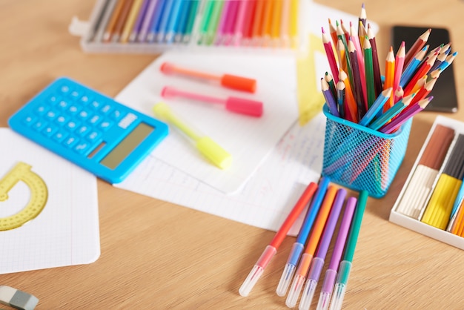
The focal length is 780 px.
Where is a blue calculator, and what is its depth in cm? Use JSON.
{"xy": [88, 129], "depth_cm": 80.2}
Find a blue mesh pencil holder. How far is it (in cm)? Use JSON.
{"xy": [362, 154], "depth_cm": 71.8}
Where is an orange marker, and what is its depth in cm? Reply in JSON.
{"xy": [213, 77], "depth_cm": 86.1}
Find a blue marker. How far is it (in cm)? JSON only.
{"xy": [302, 237], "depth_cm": 70.7}
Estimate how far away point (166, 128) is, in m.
0.803
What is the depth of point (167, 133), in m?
0.807
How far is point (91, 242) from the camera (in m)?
0.727
